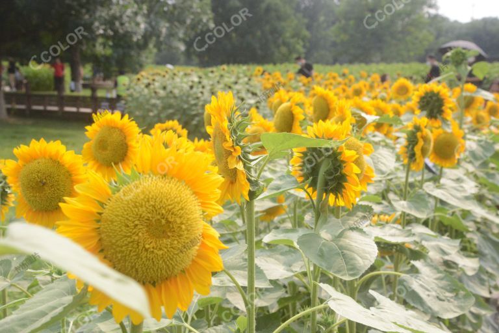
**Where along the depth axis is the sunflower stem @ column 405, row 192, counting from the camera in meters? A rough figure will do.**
2.1 m

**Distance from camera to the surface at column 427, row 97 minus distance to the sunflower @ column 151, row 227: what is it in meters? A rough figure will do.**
1.5 m

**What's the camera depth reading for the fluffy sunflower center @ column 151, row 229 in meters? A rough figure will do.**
1.1 m

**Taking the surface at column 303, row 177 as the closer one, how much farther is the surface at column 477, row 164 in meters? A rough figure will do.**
1.2 m

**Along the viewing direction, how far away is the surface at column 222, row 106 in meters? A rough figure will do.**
1.3 m

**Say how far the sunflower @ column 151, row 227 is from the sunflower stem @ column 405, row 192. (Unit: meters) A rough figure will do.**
1.2 m

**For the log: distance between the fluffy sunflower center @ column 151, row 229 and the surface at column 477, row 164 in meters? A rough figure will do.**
1.8 m

